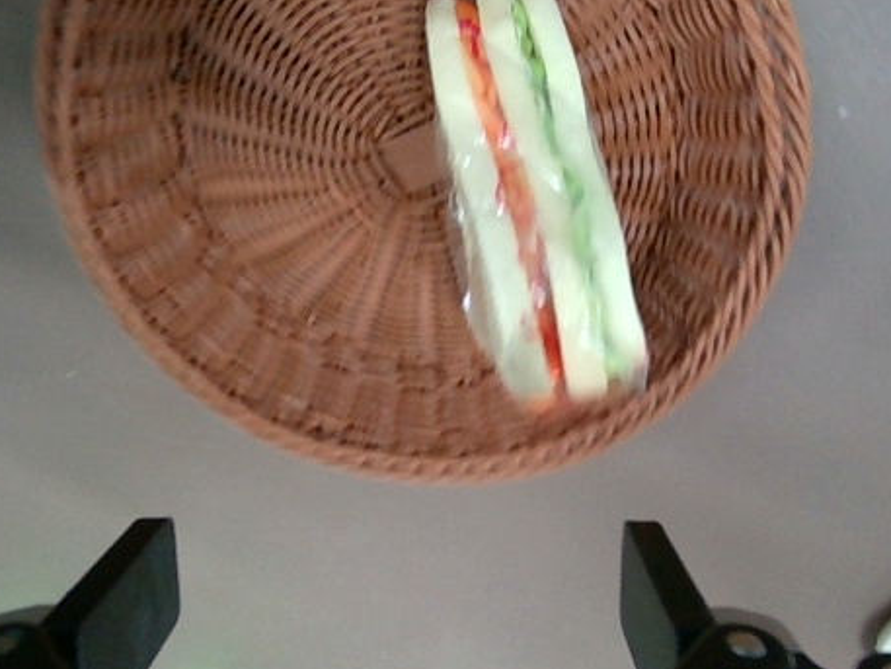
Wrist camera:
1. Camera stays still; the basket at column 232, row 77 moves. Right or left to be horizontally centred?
right
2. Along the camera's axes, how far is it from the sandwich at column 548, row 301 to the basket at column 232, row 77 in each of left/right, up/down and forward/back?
left by 124 mm, then up by 93 mm, then forward by 82 mm
